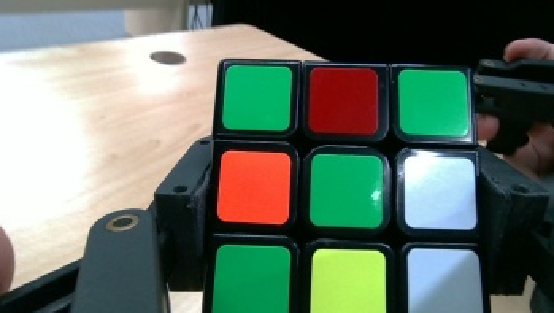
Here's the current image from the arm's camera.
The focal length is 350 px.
The cube at (350, 199) and the spot at (481, 301) are 1.4 inches apart.
The distance of the spot at (486, 231) from the spot at (323, 239) is about 1.4 inches.
Comparing the spot at (75, 188) and the spot at (377, 178), the smaller distance from the camera belongs to the spot at (377, 178).
From the spot at (456, 77) to the spot at (75, 188) it is 10.9 inches.
From the viewpoint of this photo, the spot at (486, 231) is 2.9 inches away.
The photo places the cube at (350, 199) at a depth of 3.1 inches.
